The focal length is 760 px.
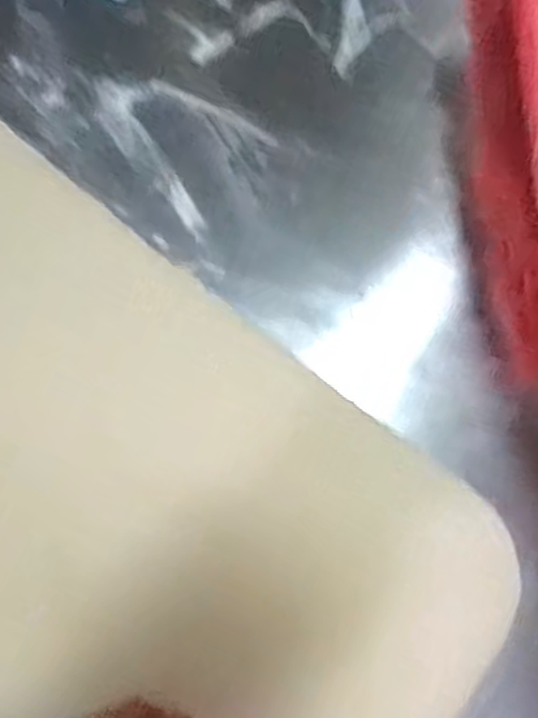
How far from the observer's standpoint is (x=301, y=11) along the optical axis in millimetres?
619

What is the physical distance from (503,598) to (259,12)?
46.3cm

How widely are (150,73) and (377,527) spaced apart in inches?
14.71

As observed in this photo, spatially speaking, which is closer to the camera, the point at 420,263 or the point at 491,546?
the point at 491,546

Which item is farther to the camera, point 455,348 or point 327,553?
point 455,348

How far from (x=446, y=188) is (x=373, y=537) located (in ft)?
0.863

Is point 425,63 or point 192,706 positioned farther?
point 425,63

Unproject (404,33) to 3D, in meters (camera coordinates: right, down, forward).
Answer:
(0.101, -0.245, 0.622)

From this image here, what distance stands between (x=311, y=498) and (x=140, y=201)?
0.247 m

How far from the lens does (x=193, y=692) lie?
47.9cm

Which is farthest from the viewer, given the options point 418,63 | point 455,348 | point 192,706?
point 418,63

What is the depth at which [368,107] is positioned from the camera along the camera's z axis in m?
0.604

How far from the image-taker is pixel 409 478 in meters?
0.506

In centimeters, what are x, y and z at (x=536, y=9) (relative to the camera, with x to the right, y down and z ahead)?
(14.9, -19.4, 46.6)

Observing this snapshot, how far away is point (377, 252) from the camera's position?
1.909ft

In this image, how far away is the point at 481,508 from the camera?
50.3 centimetres

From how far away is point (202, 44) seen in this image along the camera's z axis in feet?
1.980

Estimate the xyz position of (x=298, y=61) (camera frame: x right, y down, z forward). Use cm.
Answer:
(2.1, -22.1, 60.7)

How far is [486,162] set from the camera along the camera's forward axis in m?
0.523

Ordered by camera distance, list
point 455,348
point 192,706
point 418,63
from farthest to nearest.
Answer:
point 418,63, point 455,348, point 192,706

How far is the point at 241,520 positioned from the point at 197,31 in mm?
370

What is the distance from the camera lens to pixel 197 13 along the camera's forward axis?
2.002 ft

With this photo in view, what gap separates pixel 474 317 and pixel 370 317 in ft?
0.235
